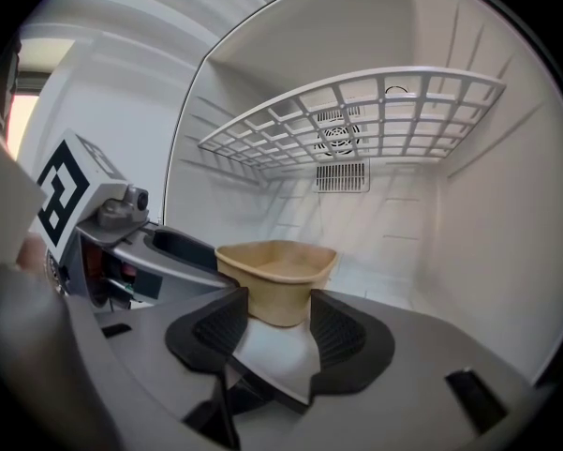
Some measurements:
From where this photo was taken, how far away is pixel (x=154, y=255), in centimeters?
8
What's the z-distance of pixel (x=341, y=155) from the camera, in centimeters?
21
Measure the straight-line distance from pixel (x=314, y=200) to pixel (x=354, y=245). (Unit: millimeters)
112
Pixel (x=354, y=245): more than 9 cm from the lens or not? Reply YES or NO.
YES.
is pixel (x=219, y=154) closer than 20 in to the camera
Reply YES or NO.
YES.
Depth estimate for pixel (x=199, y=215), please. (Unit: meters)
0.21
